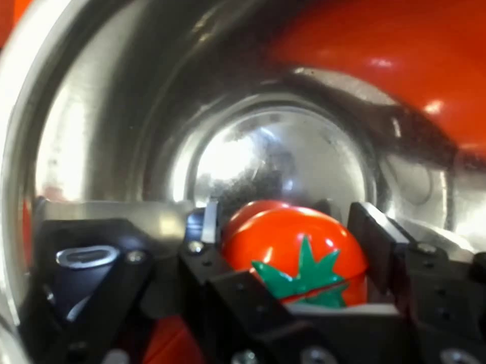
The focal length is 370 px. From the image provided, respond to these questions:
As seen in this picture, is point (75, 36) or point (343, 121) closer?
point (75, 36)

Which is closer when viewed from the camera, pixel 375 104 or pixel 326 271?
pixel 326 271

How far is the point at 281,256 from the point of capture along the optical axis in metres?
0.136

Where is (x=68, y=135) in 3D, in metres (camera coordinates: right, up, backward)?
(-0.055, 0.015, -0.113)

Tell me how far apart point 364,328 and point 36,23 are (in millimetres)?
114

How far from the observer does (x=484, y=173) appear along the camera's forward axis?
0.553 ft

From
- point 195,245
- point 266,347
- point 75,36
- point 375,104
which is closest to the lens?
point 266,347

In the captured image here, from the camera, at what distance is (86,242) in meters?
0.114

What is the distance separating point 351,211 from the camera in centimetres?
16.4

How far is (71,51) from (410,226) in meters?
0.161

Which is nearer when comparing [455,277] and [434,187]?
[455,277]

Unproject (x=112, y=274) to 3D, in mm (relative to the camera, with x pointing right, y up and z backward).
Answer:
(-38, -27, -107)

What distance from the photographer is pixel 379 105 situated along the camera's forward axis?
0.176m

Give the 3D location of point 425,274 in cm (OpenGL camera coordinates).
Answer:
(5.1, -2.6, -10.7)

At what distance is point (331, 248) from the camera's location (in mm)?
139

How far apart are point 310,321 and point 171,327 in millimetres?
48

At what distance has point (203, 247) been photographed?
12.3 cm

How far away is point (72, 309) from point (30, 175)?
0.041 metres

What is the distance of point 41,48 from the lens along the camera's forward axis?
0.094 meters

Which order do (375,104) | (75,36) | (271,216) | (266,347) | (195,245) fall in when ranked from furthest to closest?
(375,104) → (271,216) → (195,245) → (75,36) → (266,347)

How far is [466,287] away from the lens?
117 mm

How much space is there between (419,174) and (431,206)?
0.016 m
